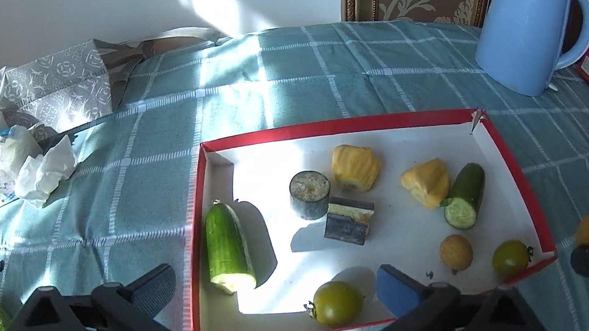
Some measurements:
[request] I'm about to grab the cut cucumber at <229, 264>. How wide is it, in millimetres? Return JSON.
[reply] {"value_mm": 30}
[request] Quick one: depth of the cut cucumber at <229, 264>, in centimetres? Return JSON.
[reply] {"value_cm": 21.4}
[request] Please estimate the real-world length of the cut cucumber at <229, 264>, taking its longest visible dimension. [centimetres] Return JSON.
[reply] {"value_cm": 7.3}
